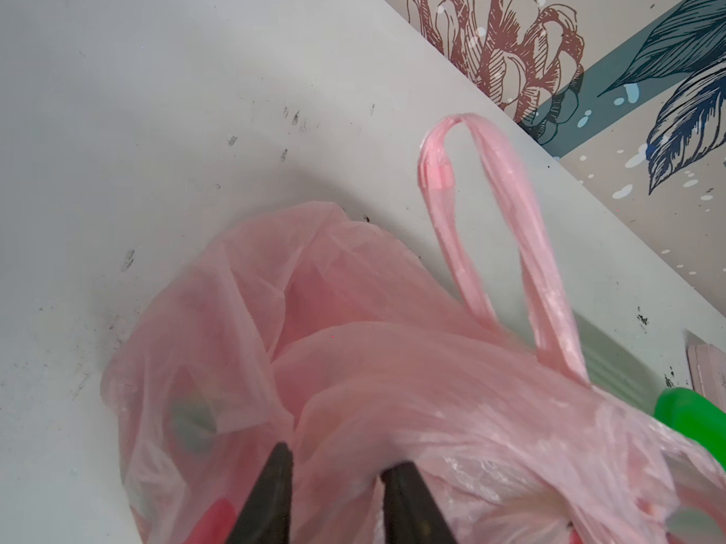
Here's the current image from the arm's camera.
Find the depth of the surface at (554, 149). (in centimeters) 53.1
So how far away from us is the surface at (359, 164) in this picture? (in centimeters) 31.8
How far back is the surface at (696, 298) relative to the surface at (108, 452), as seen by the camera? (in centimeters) 49.7
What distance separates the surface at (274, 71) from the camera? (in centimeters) 29.0
